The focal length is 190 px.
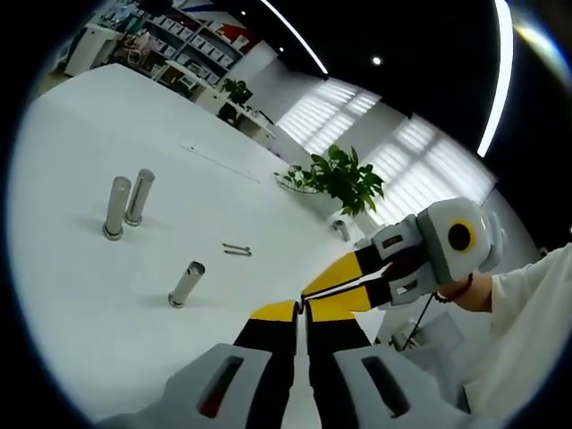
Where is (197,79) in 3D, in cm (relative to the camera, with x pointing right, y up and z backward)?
(-165.7, 228.0, -213.9)

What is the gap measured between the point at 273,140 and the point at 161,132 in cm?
328.4

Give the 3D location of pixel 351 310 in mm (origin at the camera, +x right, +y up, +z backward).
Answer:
(39, -68, -122)

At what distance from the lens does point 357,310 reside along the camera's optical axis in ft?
0.401

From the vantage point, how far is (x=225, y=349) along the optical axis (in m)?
0.054

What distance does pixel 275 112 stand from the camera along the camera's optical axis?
13.997 ft

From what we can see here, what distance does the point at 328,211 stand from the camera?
0.921 meters

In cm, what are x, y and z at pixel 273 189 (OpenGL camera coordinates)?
(-9.1, 9.9, -65.9)

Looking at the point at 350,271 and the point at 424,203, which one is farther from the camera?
the point at 424,203

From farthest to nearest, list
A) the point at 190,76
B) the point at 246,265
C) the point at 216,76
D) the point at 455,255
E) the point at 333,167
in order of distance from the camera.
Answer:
the point at 216,76 → the point at 190,76 → the point at 333,167 → the point at 246,265 → the point at 455,255

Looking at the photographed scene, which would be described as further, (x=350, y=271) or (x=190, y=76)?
(x=190, y=76)

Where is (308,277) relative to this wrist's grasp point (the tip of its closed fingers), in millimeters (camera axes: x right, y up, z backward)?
(18, -68, -271)

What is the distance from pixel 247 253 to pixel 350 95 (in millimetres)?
4033

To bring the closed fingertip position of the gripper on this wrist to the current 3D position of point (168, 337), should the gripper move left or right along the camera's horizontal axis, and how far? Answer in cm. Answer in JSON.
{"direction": "left", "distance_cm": 11.6}

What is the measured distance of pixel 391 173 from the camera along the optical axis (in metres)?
2.405

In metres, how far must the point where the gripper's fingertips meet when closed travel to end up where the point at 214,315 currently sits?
0.115

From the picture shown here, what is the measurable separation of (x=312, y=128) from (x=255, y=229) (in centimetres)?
362.6

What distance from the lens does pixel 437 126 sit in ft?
6.630

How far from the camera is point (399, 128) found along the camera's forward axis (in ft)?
8.032

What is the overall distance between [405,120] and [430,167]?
94.5 cm

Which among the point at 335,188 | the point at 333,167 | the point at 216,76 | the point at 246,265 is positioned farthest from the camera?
the point at 216,76

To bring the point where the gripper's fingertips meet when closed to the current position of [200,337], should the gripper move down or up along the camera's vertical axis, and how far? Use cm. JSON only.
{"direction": "down", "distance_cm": 5.5}

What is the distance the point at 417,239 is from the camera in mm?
151

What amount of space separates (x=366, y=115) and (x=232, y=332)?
3516mm

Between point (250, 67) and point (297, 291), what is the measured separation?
5.780 m

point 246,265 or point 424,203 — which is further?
point 424,203

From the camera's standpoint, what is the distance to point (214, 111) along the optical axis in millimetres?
2357
